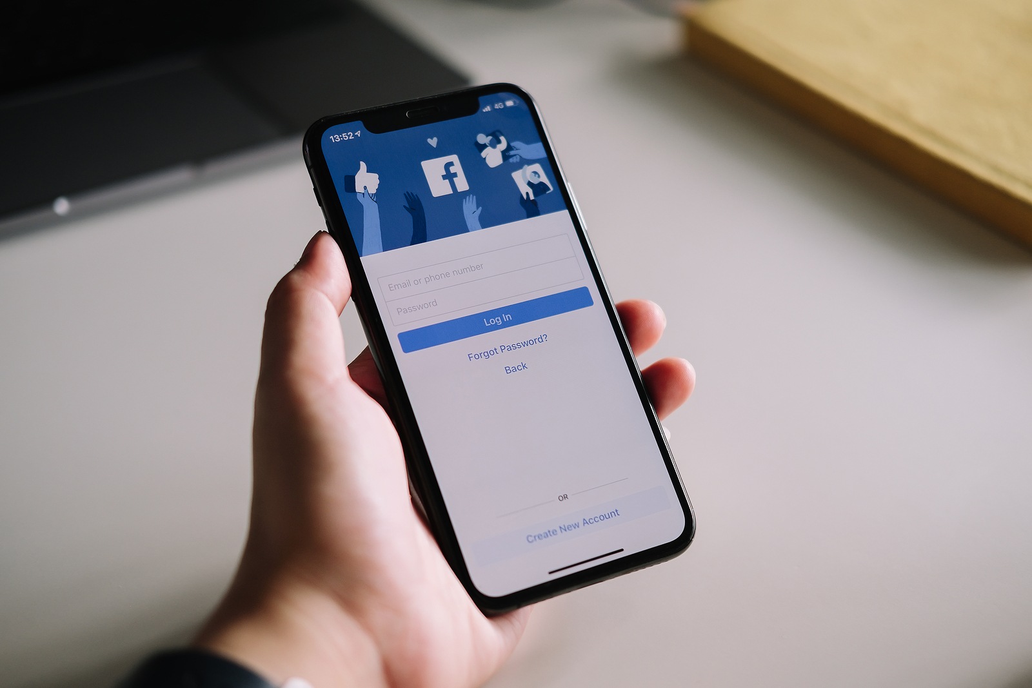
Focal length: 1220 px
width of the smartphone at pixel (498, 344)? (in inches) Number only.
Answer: 2.5
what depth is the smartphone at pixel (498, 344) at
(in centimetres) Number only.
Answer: 32.4
